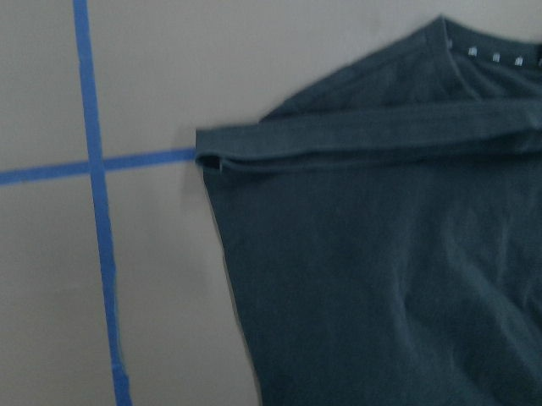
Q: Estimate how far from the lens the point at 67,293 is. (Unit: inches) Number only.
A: 10
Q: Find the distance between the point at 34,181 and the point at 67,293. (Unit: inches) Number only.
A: 3
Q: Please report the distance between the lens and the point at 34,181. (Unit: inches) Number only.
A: 11
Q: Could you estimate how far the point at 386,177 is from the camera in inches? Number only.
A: 11
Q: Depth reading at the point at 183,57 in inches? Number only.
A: 11
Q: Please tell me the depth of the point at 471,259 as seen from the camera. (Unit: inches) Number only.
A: 11
